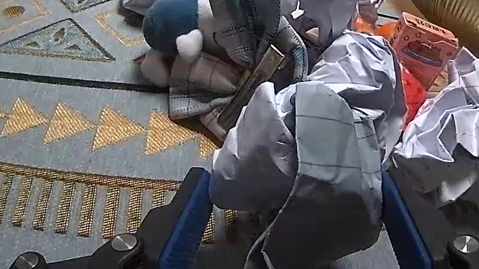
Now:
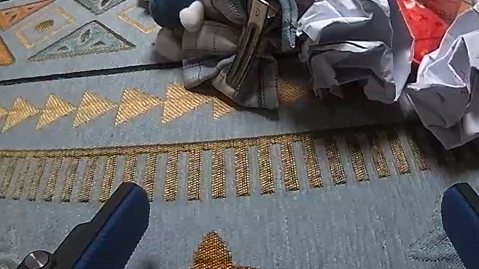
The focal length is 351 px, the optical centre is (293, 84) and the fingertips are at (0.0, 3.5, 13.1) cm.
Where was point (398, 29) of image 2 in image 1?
[397, 100]
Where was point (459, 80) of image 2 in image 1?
[447, 155]
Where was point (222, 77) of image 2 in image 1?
[213, 116]
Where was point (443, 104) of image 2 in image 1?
[426, 173]
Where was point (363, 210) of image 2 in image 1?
[346, 265]
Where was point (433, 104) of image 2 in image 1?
[417, 172]
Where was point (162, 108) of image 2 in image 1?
[145, 137]
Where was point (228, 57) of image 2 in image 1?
[224, 97]
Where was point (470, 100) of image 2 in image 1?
[448, 171]
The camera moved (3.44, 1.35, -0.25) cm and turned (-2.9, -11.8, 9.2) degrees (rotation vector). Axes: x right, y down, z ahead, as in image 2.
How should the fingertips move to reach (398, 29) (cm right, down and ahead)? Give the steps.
Same point in image 1: (397, 100)
Lens distortion: small
Without the rotation = (397, 100) rotated by (2.9, 11.8, -9.2) degrees = (482, 58)
Parallax in x = 482 - 398 = 84 px
Pixels from centre = 482 - 293 = 189 px
Depth = (focal length · move right - pixels from centre · move ahead) / parallax = (351 · 3.44 - 189 · (-0.25)) / 84 = (1207.44 - (-47.25)) / 84 = 1254.69 / 84 = 14.9 cm
Right of the camera ≈ 4.7 cm
Down from the camera ≈ -2.4 cm
Offset = (right, down, depth) - fingertips = (4.7, -2.4, 14.9) - (0.0, 3.5, 13.1) = (4.7, -5.9, 1.8) cm
Between the fingers? no
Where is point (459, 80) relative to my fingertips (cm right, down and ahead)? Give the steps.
Same point in image 1: (447, 155)
Lens distortion: large, but it has little effect on this depth
Without the rotation = (447, 155) rotated by (2.9, 11.8, -9.2) degrees = (551, 110)
Parallax in x = 551 - 459 = 92 px
Pixels from centre = 551 - 293 = 258 px
Depth = (focal length · move right - pixels from centre · move ahead) / parallax = (351 · 3.44 - 258 · (-0.25)) / 92 = (1207.44 - (-64.5)) / 92 = 1271.94 / 92 = 13.8 cm
Right of the camera ≈ 7.1 cm
Down from the camera ≈ -0.2 cm
Offset = (right, down, depth) - fingertips = (7.1, -0.2, 13.8) - (0.0, 3.5, 13.1) = (7.1, -3.7, 0.7) cm
Between the fingers? no
